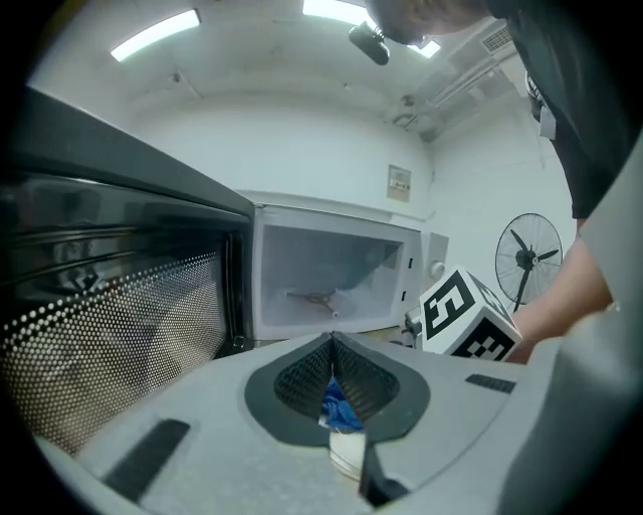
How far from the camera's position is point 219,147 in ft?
5.252

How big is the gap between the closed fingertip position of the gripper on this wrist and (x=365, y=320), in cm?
23.7

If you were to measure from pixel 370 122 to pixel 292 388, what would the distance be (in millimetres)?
2908

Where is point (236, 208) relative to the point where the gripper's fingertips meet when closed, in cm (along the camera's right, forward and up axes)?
(-9.9, 3.0, 10.4)

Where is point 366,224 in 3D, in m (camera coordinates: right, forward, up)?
(0.075, 0.265, 0.059)

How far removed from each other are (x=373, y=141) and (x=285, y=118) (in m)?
1.322

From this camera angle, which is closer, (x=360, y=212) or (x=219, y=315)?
(x=219, y=315)

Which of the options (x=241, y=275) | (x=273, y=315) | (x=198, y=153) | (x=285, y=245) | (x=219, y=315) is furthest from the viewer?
(x=198, y=153)

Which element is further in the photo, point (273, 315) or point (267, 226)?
point (273, 315)

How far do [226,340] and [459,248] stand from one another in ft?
8.054

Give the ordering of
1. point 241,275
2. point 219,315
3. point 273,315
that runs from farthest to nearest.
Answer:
point 273,315
point 241,275
point 219,315

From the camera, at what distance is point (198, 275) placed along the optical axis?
112 mm

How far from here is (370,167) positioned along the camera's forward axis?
77.98 inches

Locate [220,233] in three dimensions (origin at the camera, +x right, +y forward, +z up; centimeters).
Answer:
(-11.0, 14.2, 2.5)

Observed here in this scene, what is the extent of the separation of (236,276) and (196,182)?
126mm

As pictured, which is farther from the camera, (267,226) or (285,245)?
(285,245)

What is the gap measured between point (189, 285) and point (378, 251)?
0.384m

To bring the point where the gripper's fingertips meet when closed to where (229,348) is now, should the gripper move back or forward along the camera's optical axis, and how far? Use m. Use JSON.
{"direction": "forward", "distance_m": 0.053}

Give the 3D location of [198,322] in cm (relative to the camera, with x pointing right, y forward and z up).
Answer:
(-11.8, 11.2, -6.1)

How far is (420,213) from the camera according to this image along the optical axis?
2.246m

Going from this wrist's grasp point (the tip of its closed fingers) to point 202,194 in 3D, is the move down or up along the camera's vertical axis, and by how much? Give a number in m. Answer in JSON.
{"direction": "up", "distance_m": 0.097}

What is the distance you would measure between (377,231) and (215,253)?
0.256 m

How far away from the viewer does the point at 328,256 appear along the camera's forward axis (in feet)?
1.629

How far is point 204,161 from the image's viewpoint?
1.605m

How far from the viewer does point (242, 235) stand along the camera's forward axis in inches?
6.66

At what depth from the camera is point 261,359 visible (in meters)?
0.067

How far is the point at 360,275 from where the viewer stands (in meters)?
0.463
